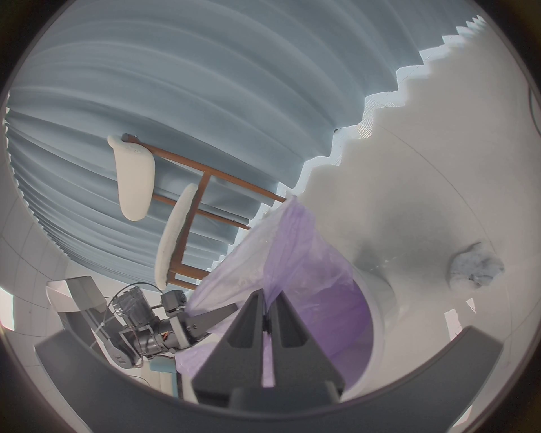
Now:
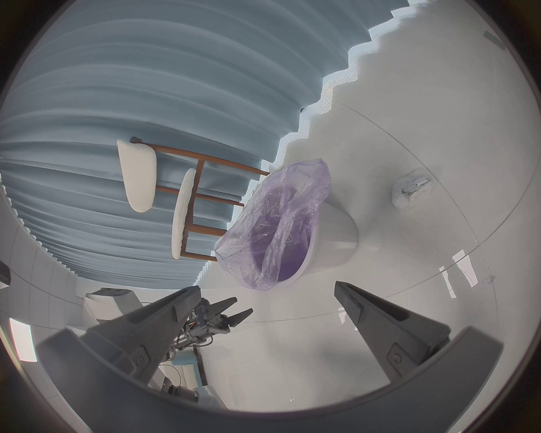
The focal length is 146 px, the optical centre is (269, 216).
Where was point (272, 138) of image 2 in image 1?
[295, 159]
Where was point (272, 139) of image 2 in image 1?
[296, 161]
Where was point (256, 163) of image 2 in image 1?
[272, 185]
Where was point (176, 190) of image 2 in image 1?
[174, 203]
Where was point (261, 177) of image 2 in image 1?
[275, 203]
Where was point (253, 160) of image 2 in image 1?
[269, 182]
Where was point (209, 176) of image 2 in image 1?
[215, 193]
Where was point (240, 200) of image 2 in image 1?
[247, 223]
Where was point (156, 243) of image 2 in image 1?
[149, 250]
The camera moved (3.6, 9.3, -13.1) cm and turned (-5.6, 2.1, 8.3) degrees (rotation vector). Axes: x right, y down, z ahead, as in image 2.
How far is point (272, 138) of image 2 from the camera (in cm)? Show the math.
In image 1: (295, 159)
Lens distortion: too large to triangulate
Estimated depth: about 70.8 cm
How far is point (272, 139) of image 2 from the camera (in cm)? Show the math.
In image 1: (296, 161)
Lens distortion: too large to triangulate
Estimated depth: about 71.1 cm
